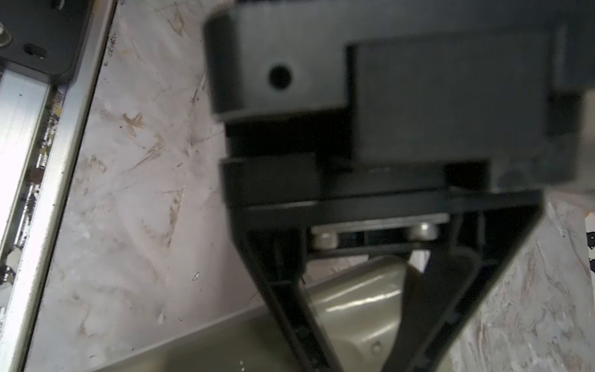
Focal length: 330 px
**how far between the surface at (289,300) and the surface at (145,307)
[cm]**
Roughly 14 cm

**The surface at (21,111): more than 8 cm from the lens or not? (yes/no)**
Yes

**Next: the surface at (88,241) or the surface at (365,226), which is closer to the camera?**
The surface at (365,226)

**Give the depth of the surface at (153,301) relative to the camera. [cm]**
Roughly 18 cm

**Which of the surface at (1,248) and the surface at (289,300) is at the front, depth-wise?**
The surface at (289,300)

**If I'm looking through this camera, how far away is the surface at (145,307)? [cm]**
Roughly 18 cm

